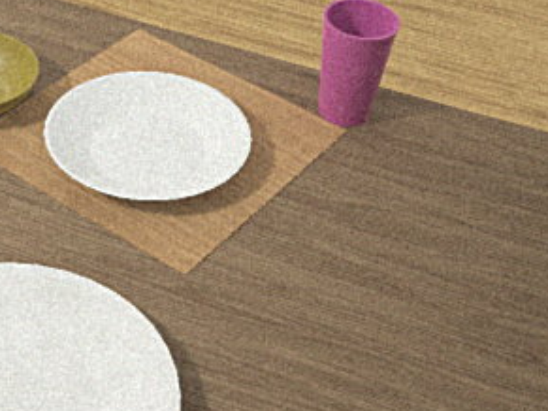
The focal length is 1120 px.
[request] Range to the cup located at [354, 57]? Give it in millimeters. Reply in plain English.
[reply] Around 1001mm.
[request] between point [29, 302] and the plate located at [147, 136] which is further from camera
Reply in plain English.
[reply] Probably the plate located at [147, 136].
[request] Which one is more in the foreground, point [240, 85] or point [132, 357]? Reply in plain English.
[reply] Should be point [132, 357].
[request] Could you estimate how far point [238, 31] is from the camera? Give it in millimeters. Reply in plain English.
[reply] 2313mm, roughly.
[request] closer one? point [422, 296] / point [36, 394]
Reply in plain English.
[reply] I'd say point [36, 394].
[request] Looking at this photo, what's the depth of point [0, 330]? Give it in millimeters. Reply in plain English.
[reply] Approximately 823mm.
